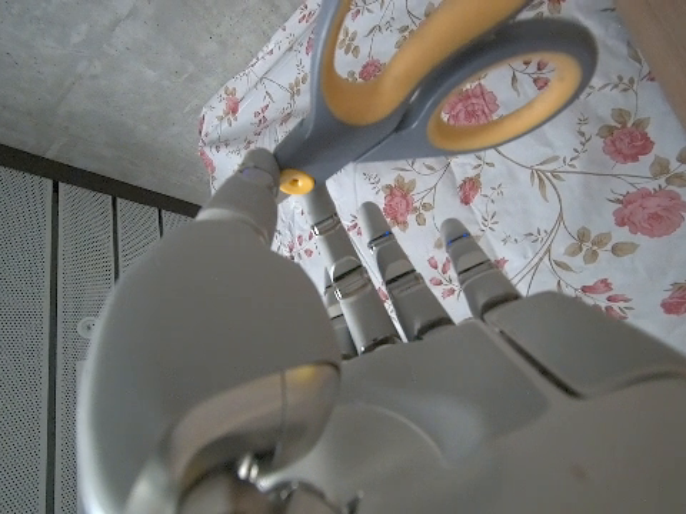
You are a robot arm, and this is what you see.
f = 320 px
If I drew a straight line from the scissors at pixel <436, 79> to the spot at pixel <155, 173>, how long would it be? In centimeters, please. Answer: 161.5 centimeters
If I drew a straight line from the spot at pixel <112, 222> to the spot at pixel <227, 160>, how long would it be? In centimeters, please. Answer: 79.6 centimeters
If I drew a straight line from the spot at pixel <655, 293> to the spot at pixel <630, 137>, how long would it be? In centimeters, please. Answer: 18.7 centimeters
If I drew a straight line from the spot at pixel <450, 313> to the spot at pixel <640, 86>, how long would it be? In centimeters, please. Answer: 36.7 centimeters
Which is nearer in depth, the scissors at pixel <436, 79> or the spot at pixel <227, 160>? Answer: the scissors at pixel <436, 79>
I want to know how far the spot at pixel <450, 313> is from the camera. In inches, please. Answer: 20.1 inches
